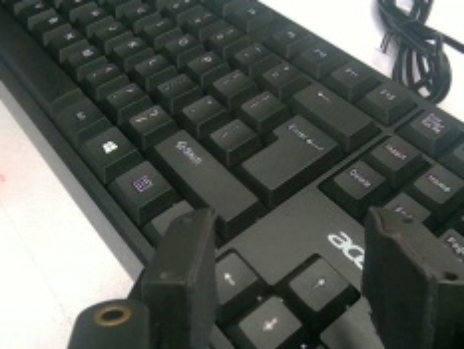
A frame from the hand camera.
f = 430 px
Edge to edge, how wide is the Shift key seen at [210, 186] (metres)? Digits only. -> 0.017
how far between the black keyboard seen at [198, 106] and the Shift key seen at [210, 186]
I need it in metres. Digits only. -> 0.041
